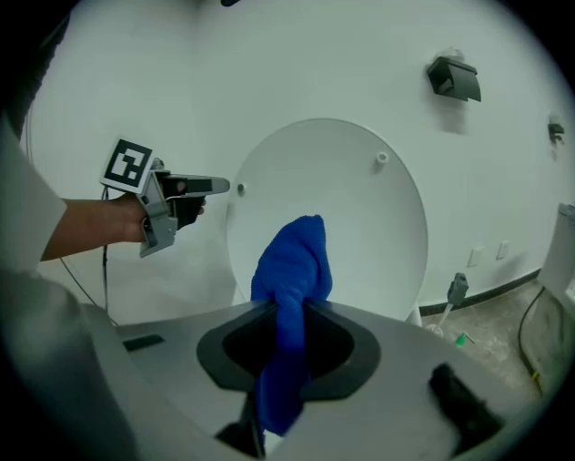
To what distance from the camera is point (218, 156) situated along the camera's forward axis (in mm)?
554

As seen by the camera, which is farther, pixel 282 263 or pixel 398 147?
pixel 398 147

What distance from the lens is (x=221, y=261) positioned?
70.7 cm

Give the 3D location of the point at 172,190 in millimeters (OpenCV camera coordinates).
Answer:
(-181, -62, 176)

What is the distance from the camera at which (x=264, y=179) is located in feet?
0.860

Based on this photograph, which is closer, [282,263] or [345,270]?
[282,263]

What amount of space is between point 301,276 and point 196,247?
2.168 feet

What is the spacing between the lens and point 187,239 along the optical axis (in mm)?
550

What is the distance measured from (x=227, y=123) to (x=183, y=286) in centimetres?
74.6

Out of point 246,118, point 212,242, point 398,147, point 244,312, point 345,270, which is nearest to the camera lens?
point 244,312

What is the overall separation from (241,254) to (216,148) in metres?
0.554

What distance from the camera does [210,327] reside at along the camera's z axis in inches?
2.12

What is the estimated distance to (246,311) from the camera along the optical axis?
7.7cm

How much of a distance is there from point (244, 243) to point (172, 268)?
0.458m

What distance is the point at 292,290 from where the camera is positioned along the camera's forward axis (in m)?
0.095

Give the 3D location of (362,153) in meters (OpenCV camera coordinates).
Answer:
(0.124, -0.128, 0.194)

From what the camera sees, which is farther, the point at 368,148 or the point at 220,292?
the point at 220,292

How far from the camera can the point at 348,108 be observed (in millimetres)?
345

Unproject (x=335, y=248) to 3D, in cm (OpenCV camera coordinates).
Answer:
(8.8, 3.3, 24.5)

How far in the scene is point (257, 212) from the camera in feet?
0.889

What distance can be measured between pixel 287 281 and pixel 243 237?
0.206m

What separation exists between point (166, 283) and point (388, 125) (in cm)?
101.2

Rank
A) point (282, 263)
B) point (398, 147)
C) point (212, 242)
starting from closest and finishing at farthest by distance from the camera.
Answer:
1. point (282, 263)
2. point (398, 147)
3. point (212, 242)
